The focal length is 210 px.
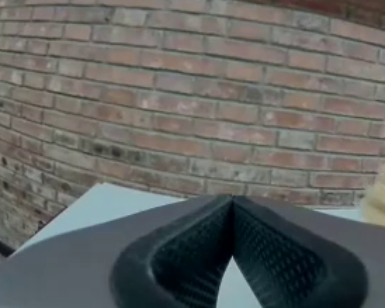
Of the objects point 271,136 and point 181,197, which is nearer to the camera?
point 271,136

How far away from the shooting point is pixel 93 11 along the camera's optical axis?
545 millimetres

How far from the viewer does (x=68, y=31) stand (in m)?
0.578

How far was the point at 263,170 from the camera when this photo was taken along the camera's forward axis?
2.007 ft

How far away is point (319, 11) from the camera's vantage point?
0.436 meters

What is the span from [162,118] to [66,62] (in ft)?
1.220

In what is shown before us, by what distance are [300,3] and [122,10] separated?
1.732ft

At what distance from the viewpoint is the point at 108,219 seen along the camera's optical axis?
0.446 m

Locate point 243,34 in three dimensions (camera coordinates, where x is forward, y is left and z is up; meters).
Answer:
(0.498, -0.134, 0.320)

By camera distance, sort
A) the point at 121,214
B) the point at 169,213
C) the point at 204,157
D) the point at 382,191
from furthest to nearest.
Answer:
the point at 204,157, the point at 121,214, the point at 382,191, the point at 169,213

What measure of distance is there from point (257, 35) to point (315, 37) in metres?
0.171

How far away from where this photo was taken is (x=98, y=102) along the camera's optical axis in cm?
62.9

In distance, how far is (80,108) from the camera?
647mm

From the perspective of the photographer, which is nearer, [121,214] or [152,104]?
[121,214]

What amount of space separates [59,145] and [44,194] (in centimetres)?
23.5

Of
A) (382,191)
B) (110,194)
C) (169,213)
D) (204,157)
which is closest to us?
(169,213)

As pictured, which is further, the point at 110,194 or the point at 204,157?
the point at 204,157

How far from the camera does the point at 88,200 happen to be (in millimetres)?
492

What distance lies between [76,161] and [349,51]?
0.931 metres

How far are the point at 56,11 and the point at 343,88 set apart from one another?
958 mm

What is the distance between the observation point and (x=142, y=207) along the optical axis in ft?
1.655

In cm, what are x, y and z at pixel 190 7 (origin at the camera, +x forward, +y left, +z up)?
(49.7, 1.8, 39.9)

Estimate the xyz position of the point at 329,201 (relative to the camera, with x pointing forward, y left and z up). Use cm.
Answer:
(61.5, -42.7, -17.6)
